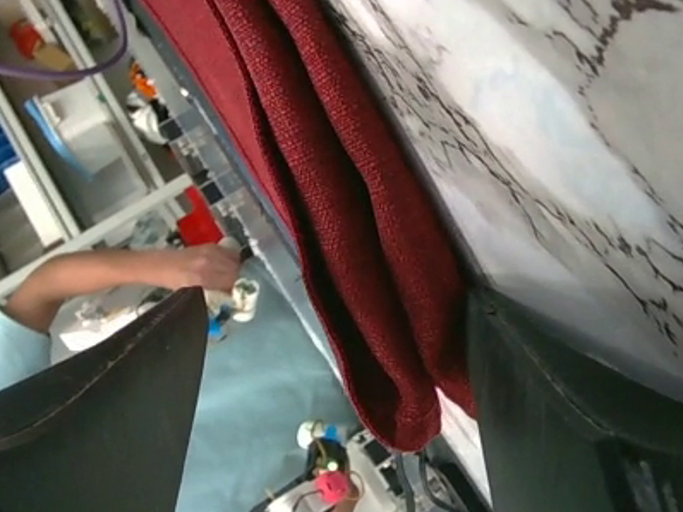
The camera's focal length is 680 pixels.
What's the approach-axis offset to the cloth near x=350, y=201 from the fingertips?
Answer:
0.5 inches forward.
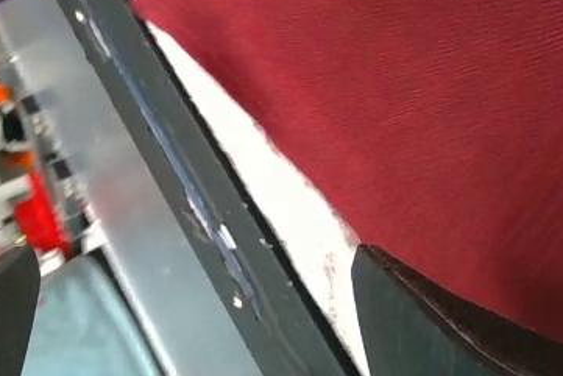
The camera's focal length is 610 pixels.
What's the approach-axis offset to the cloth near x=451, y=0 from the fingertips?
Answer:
1.5 inches forward.
